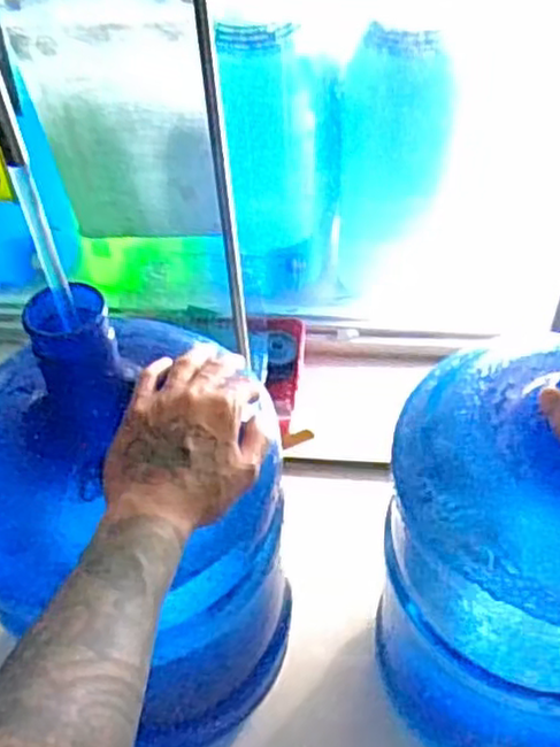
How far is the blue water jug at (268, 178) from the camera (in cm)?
103.1
